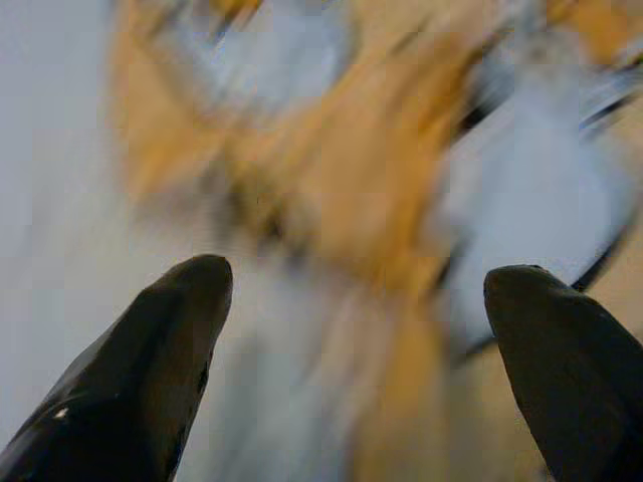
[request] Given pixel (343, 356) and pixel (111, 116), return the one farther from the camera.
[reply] Pixel (111, 116).
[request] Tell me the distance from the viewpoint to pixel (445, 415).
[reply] About 0.14 m.
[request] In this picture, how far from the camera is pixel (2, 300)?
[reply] About 0.15 m.
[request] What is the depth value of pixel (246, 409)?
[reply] About 0.15 m.
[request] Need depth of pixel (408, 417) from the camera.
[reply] About 0.14 m.
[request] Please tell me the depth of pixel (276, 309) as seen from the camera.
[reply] About 0.15 m.
